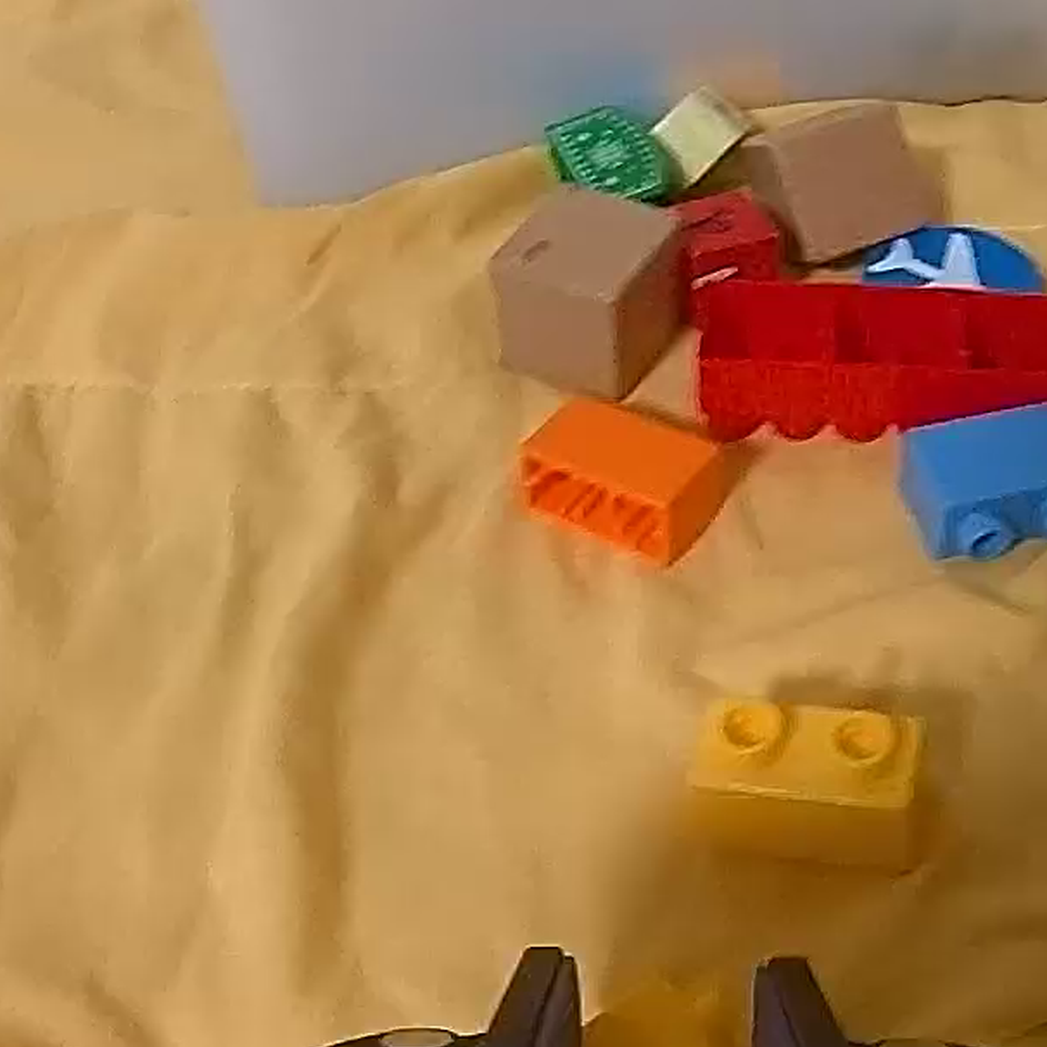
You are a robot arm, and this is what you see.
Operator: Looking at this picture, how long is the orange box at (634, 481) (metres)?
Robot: 0.034
